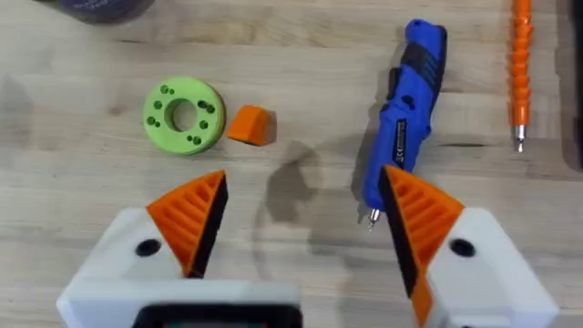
In reality, the green disc located at (177,90) is 92 mm wide.
